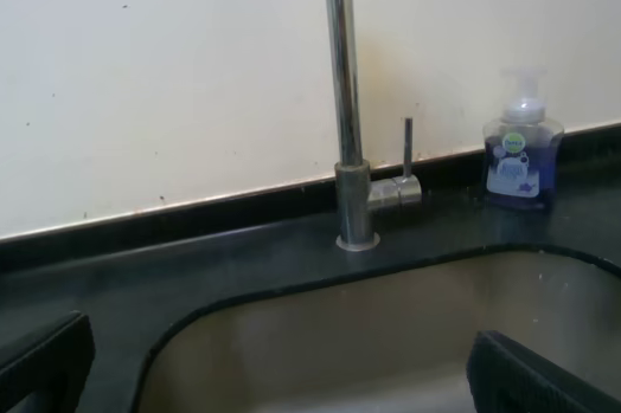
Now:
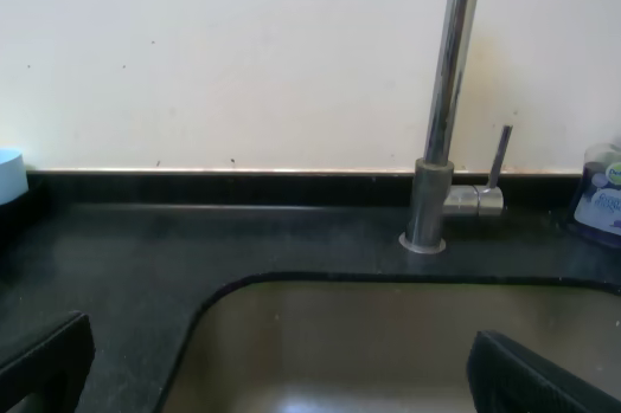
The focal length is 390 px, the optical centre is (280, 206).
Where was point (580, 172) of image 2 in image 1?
[483, 147]
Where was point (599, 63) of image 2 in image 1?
[476, 49]
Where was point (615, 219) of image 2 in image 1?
[519, 184]
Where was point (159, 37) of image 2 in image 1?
[60, 89]
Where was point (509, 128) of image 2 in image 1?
[409, 120]
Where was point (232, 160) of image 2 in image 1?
[161, 197]
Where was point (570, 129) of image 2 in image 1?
[467, 111]
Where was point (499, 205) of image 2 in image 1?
[418, 191]
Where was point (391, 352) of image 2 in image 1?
[351, 352]
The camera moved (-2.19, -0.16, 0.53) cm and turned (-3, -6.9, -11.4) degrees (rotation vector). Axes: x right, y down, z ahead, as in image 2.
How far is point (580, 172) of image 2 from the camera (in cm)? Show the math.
In image 1: (483, 147)
Lens distortion: small
With the camera's turn undone = (483, 147) rotated by (3, 6.9, 11.4) degrees = (559, 171)
Shift in x = 559 - 580 = -21 px
Pixels from centre = 559 - 280 = 279 px
Depth = (focal length × move right - pixels from centre × move ahead) / shift = (390 × (-2.19) - 279 × 0.53) / (-21) = (-854.1 - 147.87) / (-21) = -1001.97 / (-21) = 47.7 cm
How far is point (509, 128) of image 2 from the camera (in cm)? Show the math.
In image 1: (409, 120)
Lens distortion: small
With the camera's turn undone = (409, 120) rotated by (3, 6.9, 11.4) degrees = (483, 127)
Shift in x = 483 - 509 = -26 px
Pixels from centre = 483 - 280 = 203 px
Depth = (focal length × move right - pixels from centre × move ahead) / shift = (390 × (-2.19) - 203 × 0.53) / (-26) = (-854.1 - 107.59) / (-26) = -961.69 / (-26) = 37.0 cm
